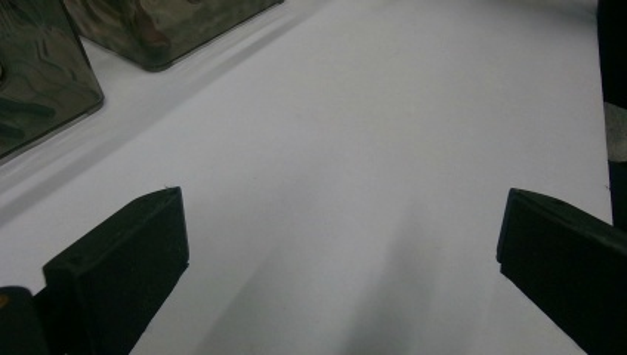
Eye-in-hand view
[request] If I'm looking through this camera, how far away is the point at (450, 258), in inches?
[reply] 5.7 in
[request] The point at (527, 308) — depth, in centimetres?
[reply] 13.3 cm
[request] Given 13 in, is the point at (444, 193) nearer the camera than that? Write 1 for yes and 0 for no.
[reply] 1
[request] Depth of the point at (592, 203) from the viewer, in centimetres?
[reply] 17.3 cm
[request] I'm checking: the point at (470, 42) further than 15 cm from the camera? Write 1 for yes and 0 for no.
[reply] 1
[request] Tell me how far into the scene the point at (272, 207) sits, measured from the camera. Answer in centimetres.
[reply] 15.0 cm
